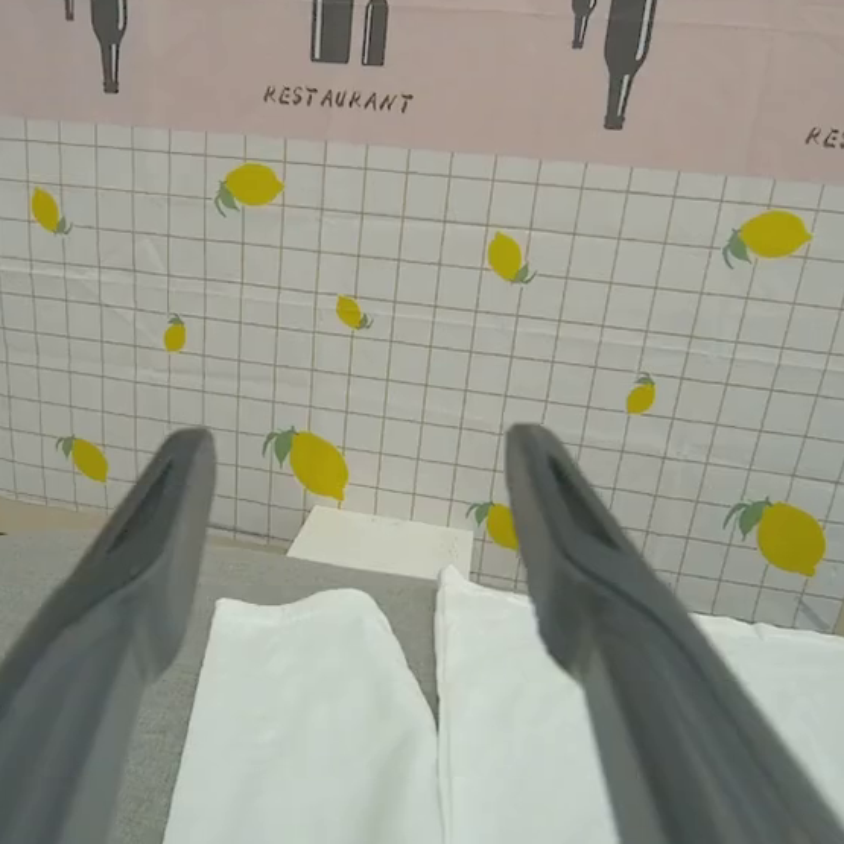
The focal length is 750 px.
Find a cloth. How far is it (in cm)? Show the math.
Pixel: (303, 829)
Opposite edges: (177, 780), (435, 780)
Size in the image = 435 - 177 = 258 px
True size ≈ 10.5 cm
Distance from the camera = focal length * true size / size in the image = 750 * 10.5 / 258 = 30.5 cm
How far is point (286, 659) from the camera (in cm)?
37.6
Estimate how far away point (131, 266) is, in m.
1.001
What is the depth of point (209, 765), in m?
0.309
